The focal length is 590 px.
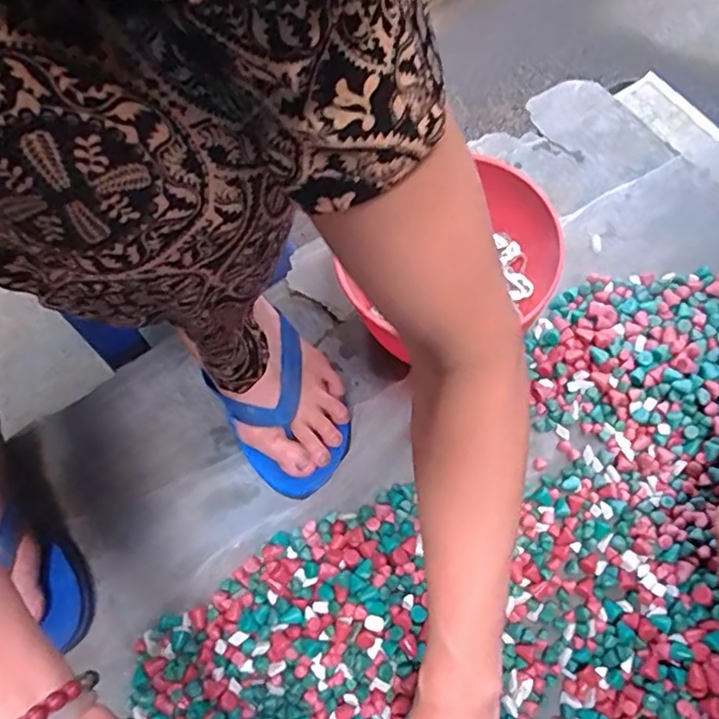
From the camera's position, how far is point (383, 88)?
0.183 metres

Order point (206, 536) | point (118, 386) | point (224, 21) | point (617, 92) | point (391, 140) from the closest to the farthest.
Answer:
point (224, 21), point (391, 140), point (206, 536), point (118, 386), point (617, 92)

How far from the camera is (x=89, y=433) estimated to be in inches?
22.28

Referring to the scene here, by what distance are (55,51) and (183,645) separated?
44.7 centimetres

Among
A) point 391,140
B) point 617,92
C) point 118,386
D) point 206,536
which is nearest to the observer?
point 391,140

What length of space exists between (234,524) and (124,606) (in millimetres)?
112

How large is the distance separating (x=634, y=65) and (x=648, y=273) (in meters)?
0.464

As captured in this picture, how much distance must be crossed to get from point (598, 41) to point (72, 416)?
35.18 inches

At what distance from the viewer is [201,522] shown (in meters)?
0.520

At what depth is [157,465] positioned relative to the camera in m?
0.548

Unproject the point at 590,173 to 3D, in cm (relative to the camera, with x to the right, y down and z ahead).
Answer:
(25.0, -19.7, 62.8)

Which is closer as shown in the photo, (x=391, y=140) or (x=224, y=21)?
(x=224, y=21)

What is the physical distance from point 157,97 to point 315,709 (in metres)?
0.439

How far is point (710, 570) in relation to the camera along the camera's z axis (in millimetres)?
431

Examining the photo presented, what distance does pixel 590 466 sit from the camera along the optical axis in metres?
0.496

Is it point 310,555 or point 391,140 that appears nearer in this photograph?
point 391,140

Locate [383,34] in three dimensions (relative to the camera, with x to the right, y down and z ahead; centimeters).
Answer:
(0.8, -9.0, 17.4)

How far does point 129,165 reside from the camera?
0.167m

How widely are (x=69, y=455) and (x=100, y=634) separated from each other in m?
0.162

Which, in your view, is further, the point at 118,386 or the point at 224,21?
the point at 118,386

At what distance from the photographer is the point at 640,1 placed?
0.921m

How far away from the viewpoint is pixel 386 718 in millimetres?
424

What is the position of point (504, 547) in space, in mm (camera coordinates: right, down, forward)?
(81, 105, 312)
